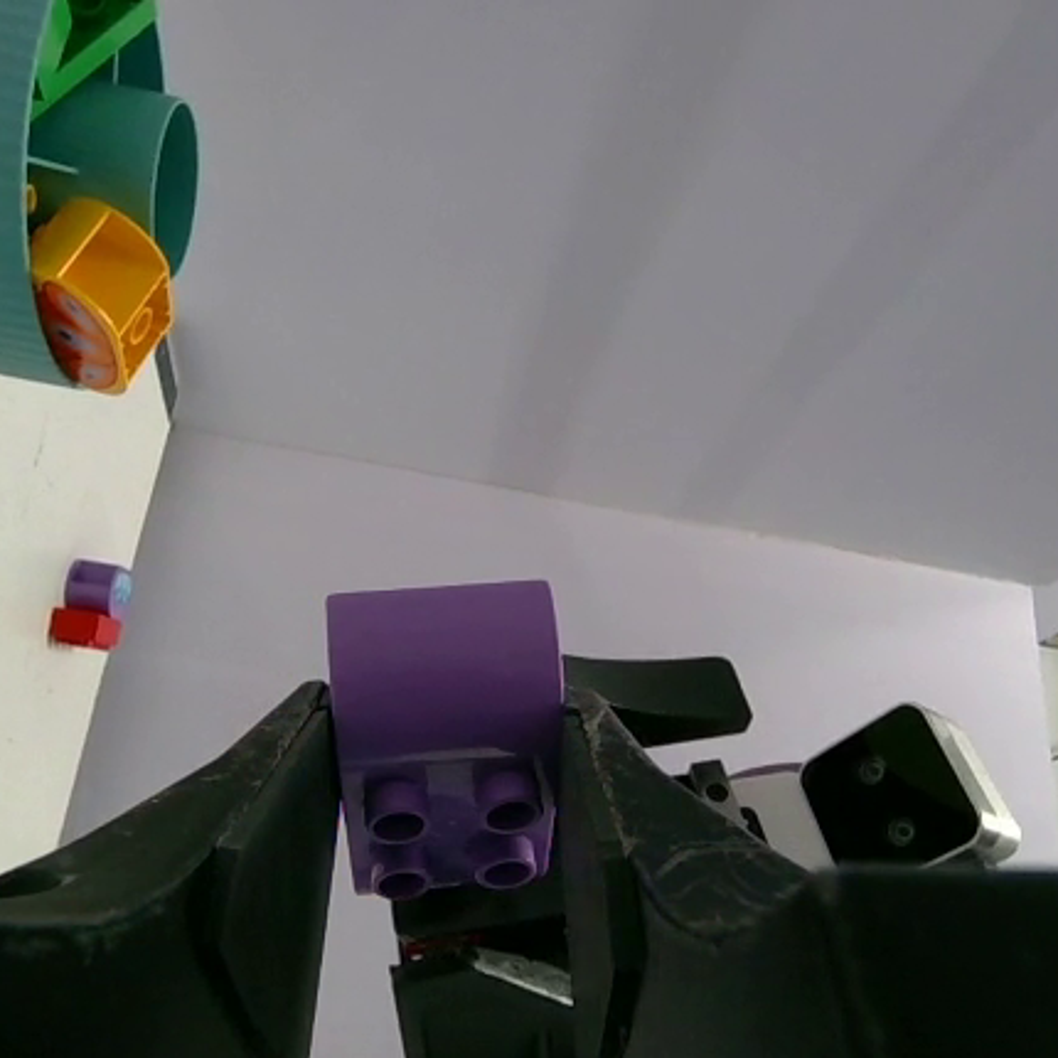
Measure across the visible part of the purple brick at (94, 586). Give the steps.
Real size ≈ 4.3 cm
Edges: (67, 579), (129, 595)
Size in pixels = √((129 - 67)² + (595 - 579)²) = 64 px
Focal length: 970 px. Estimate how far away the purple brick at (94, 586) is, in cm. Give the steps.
Distance = focal length × real size / size in pixels = 970 × 4.3 / 64 = 65.2 cm
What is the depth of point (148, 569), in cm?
91.8
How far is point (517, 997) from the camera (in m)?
0.155
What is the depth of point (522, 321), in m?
0.775
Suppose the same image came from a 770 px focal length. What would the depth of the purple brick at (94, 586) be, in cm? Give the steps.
Distance = focal length × real size / size in pixels = 770 × 4.3 / 64 = 51.7 cm
